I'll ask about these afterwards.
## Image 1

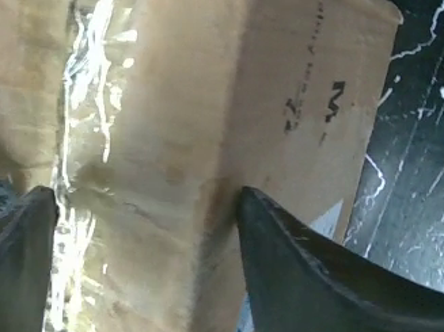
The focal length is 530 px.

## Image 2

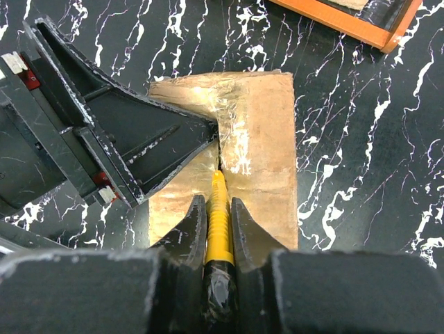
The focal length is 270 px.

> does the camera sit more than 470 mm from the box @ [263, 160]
No.
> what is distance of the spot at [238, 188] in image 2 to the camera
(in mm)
192
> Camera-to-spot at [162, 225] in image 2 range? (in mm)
195
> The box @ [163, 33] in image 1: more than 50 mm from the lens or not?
Yes.
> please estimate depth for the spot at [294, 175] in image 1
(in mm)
191
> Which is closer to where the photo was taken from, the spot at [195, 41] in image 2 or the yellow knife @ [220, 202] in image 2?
yellow knife @ [220, 202] in image 2
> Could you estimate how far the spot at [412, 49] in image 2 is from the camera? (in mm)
364
